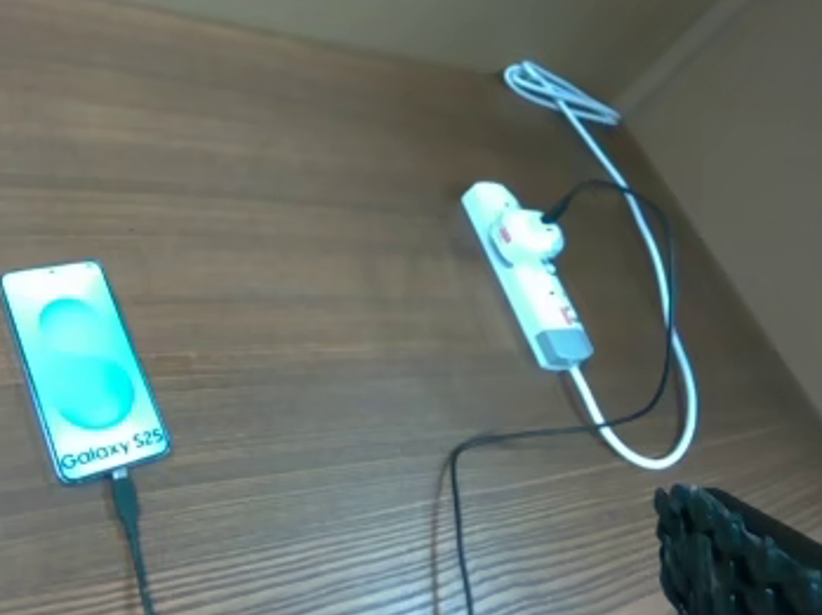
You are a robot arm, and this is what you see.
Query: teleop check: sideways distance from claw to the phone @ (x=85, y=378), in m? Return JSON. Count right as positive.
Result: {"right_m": -0.150}
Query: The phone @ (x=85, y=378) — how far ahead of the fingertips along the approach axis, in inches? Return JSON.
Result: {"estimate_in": 12.6}
